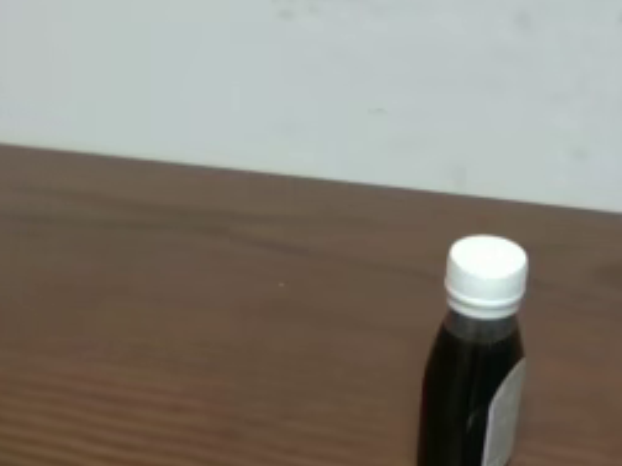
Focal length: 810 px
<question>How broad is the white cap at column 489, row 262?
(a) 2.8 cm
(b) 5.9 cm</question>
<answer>(a) 2.8 cm</answer>
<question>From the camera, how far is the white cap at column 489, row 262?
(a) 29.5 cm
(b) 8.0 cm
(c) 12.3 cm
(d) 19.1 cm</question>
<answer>(a) 29.5 cm</answer>
